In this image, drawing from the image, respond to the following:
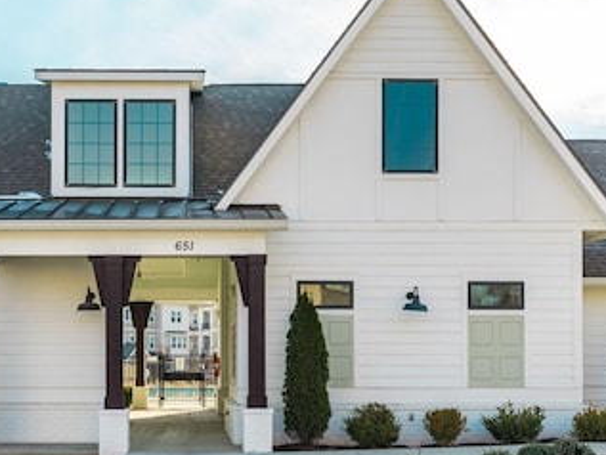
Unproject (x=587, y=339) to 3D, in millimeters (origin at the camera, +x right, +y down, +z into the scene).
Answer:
(5188, 2054, 17344)

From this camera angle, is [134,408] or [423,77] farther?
[134,408]

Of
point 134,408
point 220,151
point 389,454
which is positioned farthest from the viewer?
point 134,408

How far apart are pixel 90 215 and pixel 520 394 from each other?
786 cm

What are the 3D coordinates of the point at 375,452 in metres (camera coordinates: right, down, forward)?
(1.13, 3.53, 14.53)

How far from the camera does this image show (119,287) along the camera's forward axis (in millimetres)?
14363

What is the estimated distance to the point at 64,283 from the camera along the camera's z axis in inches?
625

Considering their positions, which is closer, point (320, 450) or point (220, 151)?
point (320, 450)

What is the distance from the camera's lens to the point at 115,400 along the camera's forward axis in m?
14.0

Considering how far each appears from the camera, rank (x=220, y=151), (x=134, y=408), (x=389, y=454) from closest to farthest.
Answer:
(x=389, y=454)
(x=220, y=151)
(x=134, y=408)

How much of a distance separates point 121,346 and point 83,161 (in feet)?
13.6

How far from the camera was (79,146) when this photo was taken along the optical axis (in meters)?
16.6

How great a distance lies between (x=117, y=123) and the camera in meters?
16.7

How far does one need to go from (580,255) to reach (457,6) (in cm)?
471

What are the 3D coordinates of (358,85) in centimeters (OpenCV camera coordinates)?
(93, -244, 1597)

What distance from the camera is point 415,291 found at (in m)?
15.9

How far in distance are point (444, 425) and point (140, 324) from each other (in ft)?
29.2

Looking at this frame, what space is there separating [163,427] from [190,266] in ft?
11.0

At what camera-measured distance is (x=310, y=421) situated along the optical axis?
587 inches

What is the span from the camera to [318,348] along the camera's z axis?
15.0 m

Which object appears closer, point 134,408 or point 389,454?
point 389,454

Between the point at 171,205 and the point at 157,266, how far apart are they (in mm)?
2983

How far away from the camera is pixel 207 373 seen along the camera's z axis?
1165 inches
